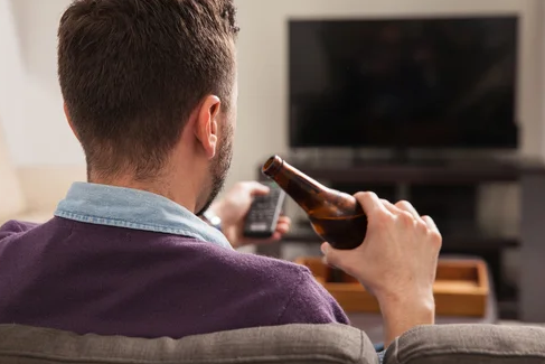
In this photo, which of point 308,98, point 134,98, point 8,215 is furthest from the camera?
point 308,98

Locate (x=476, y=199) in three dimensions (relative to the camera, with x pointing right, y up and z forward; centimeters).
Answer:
(94, -8, 380)

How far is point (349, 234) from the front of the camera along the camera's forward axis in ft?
4.05

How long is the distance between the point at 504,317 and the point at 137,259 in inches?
114

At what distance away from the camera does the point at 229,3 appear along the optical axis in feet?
3.54

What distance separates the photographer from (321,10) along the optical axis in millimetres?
4009

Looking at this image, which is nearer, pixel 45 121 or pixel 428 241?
pixel 428 241

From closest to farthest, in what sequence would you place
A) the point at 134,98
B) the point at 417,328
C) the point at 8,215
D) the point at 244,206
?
the point at 417,328, the point at 134,98, the point at 244,206, the point at 8,215

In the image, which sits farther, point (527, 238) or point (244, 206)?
point (527, 238)

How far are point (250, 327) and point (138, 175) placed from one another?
0.25m

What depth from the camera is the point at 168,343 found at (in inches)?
30.2

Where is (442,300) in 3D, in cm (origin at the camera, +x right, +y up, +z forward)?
(44, -31, 215)

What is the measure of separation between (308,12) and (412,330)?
337cm

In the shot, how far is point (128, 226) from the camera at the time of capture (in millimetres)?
893

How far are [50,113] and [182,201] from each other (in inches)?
138

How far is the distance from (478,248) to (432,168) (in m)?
0.40

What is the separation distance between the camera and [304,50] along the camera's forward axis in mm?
3747

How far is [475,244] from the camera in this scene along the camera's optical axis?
3508mm

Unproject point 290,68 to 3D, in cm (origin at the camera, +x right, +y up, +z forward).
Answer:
(8, 52, 377)

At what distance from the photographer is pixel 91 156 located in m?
1.00

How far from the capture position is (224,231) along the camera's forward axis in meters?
1.66

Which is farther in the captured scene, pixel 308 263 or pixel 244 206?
pixel 308 263

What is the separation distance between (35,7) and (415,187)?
85.5 inches
